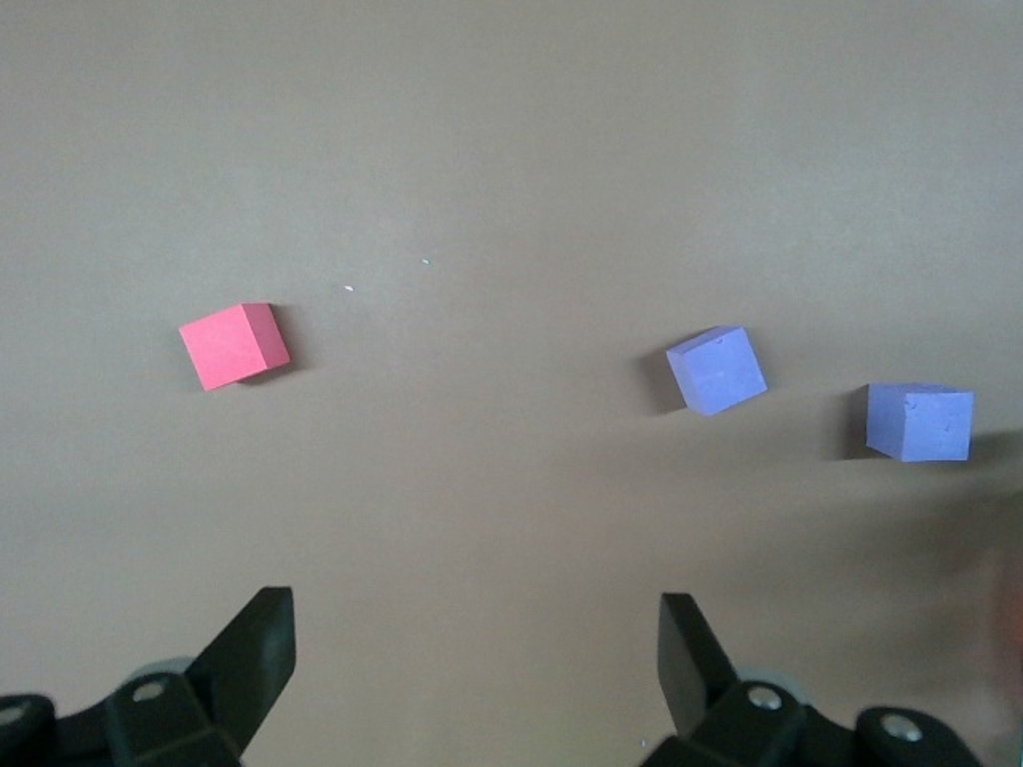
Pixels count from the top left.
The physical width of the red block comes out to 80 mm.
